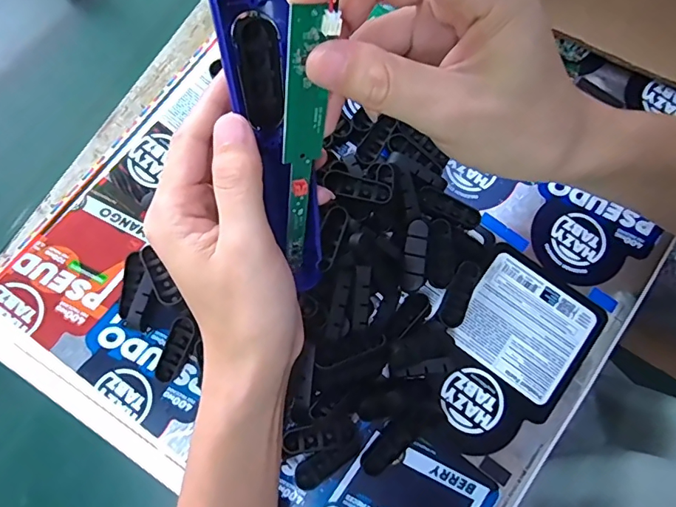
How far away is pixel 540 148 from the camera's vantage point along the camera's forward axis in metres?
0.196

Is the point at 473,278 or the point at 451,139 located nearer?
the point at 451,139

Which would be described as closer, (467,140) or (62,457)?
(467,140)

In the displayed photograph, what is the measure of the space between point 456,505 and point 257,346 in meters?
0.198

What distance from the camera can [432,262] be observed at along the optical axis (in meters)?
0.336

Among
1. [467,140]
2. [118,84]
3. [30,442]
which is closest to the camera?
[467,140]

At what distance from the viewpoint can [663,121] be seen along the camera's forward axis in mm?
235

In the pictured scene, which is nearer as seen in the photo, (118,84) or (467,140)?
(467,140)

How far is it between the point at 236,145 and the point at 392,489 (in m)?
0.246

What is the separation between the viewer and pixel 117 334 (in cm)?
33.1

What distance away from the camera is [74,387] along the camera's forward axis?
1.054ft

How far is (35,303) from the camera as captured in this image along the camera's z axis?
32.5 cm

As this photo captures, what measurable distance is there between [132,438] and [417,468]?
193mm

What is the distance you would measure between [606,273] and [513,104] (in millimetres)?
232

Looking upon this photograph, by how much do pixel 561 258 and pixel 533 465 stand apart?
14.9 centimetres

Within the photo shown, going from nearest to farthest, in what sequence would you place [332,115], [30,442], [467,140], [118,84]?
[467,140]
[332,115]
[30,442]
[118,84]

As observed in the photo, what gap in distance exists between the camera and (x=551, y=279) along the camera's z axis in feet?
1.163

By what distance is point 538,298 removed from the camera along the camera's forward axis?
351mm

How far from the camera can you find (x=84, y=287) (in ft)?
1.091

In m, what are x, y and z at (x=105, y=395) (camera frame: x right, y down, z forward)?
(-0.158, 0.096, 0.322)

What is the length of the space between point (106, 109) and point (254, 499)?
33.7cm

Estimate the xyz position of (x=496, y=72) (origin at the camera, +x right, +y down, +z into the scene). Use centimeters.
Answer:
(6.0, -6.8, 18.0)

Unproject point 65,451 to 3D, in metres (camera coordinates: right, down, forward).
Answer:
(-0.185, 0.134, 0.321)
